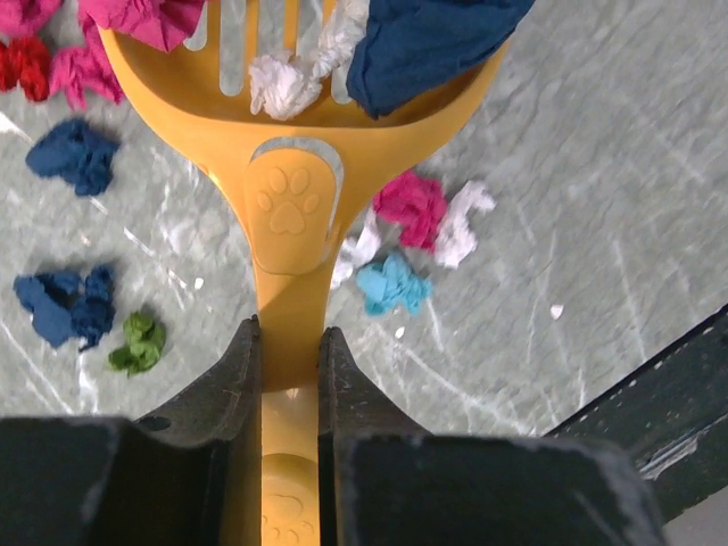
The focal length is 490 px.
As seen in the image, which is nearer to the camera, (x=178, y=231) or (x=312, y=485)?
(x=312, y=485)

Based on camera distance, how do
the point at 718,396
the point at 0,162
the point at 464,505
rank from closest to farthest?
the point at 464,505 < the point at 0,162 < the point at 718,396

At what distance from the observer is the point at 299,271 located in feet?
0.375

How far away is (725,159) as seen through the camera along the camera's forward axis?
32.0 centimetres

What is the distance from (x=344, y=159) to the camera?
4.74 inches

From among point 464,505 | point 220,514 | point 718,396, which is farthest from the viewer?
point 718,396

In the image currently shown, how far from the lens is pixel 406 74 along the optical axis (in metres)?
0.113

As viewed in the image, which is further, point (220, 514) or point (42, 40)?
point (42, 40)

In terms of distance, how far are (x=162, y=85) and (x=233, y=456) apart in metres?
0.091

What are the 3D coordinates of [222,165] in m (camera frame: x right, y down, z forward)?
(-0.035, -0.026, 0.118)

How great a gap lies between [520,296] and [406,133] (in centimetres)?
24.3

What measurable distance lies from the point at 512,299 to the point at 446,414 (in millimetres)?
97

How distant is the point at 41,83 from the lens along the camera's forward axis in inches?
10.59

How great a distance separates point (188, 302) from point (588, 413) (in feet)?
0.972

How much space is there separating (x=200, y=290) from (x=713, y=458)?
38.7 centimetres

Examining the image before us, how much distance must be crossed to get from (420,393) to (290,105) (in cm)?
27.5

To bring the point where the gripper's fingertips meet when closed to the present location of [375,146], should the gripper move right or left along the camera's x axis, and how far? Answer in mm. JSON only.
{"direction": "right", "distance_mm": 22}

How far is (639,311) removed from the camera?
34.6 cm

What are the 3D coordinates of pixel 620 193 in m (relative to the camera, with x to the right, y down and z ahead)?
(0.161, -0.050, 0.323)

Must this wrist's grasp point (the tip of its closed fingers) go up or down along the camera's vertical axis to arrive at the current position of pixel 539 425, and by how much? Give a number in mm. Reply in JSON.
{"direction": "down", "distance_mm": 93}

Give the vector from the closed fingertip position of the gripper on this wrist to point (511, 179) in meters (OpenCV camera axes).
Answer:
(0.111, -0.077, 0.170)

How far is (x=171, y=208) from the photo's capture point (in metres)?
0.314

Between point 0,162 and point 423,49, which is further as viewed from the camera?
point 0,162

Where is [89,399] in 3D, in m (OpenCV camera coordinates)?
(-0.207, 0.096, 0.351)

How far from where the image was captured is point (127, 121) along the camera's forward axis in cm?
29.8

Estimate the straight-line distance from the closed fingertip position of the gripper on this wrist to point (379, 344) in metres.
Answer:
0.202

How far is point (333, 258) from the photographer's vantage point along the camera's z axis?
0.122 meters
